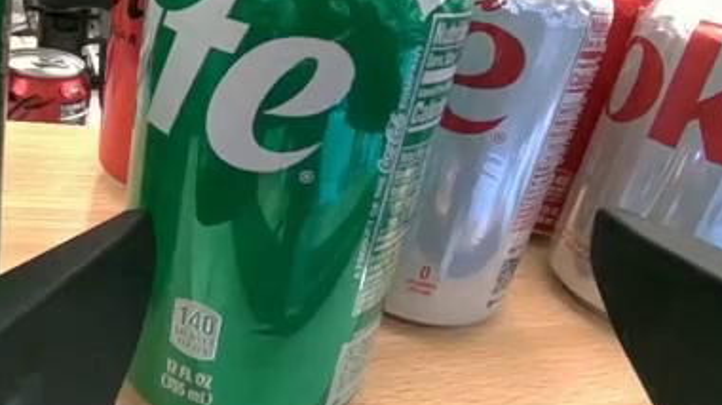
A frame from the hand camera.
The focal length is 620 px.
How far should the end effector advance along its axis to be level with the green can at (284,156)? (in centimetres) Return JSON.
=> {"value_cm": 0.9}
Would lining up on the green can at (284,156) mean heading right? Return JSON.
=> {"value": false}
